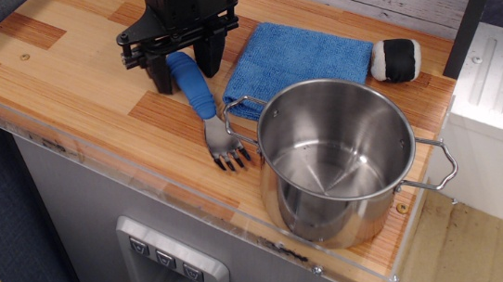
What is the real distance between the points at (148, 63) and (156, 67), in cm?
0.7
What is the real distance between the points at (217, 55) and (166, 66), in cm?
4.8
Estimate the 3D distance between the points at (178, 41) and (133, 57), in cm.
3.9
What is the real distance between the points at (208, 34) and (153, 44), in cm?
4.7
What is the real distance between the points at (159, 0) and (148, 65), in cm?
5.3
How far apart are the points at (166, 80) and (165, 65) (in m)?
0.017
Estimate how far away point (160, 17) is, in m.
0.434
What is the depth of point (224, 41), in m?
0.462
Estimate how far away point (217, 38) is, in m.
0.456
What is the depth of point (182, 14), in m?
0.424
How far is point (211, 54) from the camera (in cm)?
46.8
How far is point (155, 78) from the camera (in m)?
0.449
